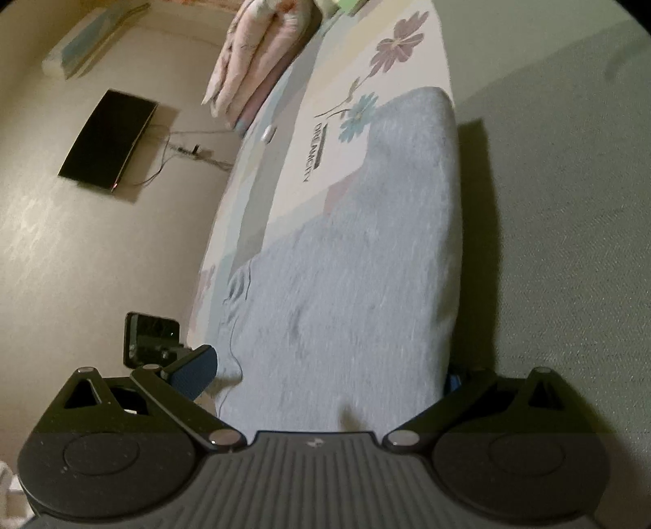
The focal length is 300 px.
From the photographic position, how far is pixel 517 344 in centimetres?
10.1

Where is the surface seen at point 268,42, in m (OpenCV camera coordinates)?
(-0.167, -0.810, 0.788)

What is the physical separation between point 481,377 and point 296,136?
0.500 meters

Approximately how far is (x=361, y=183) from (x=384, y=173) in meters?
0.028

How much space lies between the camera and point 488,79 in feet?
0.457

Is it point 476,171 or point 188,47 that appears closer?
point 476,171

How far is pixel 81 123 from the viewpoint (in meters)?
1.420

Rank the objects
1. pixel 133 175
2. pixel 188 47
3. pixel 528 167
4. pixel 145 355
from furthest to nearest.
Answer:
pixel 188 47 > pixel 133 175 > pixel 145 355 > pixel 528 167

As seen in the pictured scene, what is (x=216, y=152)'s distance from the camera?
191.2cm

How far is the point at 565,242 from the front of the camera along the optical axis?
9.0 cm

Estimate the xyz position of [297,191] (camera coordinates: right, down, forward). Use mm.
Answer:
(-28, -121, 402)

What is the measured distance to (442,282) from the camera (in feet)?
0.355

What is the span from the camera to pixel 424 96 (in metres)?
0.141

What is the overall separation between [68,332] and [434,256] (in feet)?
6.597

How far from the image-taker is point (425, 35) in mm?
214

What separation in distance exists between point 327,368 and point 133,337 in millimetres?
351

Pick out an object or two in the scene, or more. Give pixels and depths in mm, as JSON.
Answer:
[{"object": "wall television", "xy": [108, 140], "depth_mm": 1445}]

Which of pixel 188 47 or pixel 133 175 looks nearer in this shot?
pixel 133 175
